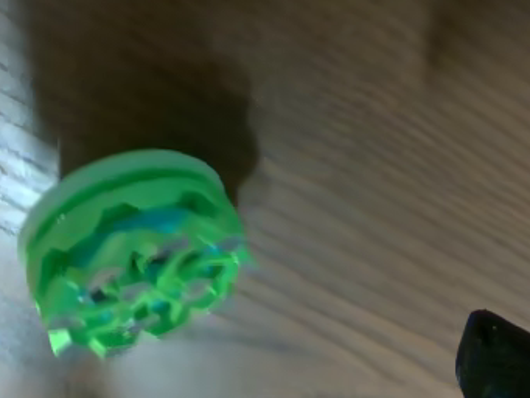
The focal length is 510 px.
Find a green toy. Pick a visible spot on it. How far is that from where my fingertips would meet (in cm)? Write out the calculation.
Where the fingertips would meet: pixel (206, 338), depth ≈ 9.5 cm
Green toy: pixel (132, 246), depth ≈ 9.8 cm
Forward = object depth - fingertip depth = 9.8 - 9.5 = 0.3 cm
Right of the fingertips ≈ -1.4 cm
Down from the fingertips ≈ -1.7 cm
Straight-line distance = sqrt(forward^2 + right^2 + down^2) = sqrt(0.3^2 + (-1.4)^2 + (-1.7)^2) = 2.2 cm
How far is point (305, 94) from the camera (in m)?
0.132
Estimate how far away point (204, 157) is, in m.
0.136
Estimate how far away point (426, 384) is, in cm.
17.7
